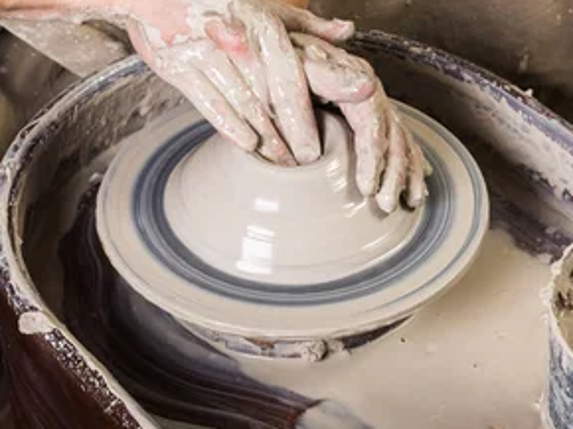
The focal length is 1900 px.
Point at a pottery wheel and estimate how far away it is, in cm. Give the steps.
Pixel: (283, 232)
Edge pixels: (97, 220), (481, 240)
Size in pixels = sqrt((481 - 97)^2 + (240 - 220)^2) = 385 px
Physical size ≈ 29.2 cm
Distance from the camera = focal length * physical size / size in pixels = 1900 * 29.2 / 385 = 144.1 cm
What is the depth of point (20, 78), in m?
1.69
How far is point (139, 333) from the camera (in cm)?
150.7
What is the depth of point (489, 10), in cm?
182.5
